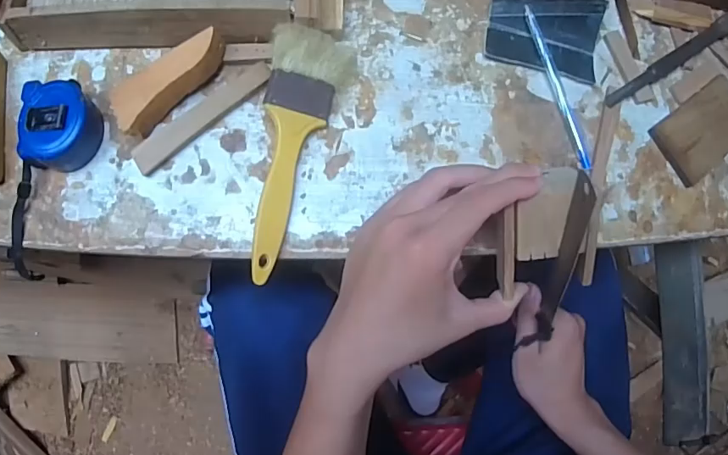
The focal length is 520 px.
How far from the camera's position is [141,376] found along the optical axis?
1037 mm

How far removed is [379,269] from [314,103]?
0.127 m

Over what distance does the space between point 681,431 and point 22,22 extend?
0.700 metres

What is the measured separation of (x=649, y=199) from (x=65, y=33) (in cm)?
47.5

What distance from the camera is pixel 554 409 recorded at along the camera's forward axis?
1.411 ft

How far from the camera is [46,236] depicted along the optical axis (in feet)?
1.086

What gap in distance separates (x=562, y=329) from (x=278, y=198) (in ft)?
0.884

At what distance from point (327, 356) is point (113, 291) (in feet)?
2.782

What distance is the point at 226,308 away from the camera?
463mm

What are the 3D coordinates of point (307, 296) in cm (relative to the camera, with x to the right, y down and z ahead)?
(-4.7, 5.8, 43.2)

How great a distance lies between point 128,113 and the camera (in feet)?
1.046

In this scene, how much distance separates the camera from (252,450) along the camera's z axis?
18.47 inches

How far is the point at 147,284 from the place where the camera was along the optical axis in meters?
1.020

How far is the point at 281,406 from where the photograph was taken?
1.465ft

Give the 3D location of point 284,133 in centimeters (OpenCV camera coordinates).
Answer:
(-5.3, -6.2, 34.0)

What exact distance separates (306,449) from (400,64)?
0.289m

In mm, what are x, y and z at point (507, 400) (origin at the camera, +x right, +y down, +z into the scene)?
(158, 199, 555)

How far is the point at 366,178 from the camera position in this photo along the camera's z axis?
358mm
